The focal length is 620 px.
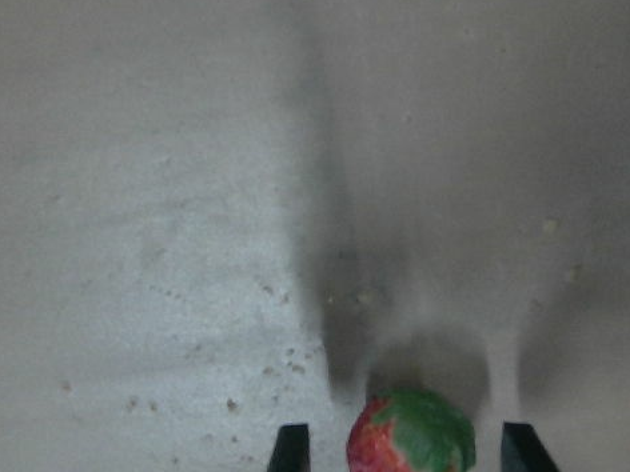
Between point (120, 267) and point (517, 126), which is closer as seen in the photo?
point (517, 126)

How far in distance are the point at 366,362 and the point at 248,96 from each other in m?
0.075

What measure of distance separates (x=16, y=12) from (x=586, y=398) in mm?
174

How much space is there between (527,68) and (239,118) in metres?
0.070

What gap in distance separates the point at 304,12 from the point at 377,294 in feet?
0.235

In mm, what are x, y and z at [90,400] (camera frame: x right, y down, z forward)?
(-63, 46, 178)

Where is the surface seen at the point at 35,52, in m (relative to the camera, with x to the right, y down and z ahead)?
(-0.067, -0.044, 0.155)

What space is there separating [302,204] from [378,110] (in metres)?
0.030

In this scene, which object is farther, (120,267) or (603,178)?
(120,267)

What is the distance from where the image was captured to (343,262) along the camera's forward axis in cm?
16.0

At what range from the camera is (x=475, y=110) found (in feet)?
0.480

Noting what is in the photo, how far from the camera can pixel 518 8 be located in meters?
0.139

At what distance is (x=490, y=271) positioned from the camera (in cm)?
15.6

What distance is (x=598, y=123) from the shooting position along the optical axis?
14.4cm

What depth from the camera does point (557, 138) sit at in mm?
146

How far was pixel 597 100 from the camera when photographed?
14.3 centimetres

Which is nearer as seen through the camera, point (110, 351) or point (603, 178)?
point (603, 178)

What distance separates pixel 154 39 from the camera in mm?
151

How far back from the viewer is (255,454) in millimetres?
177

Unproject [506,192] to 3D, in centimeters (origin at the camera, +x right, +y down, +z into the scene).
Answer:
(4.7, -1.1, 15.1)

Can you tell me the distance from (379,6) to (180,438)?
0.418ft
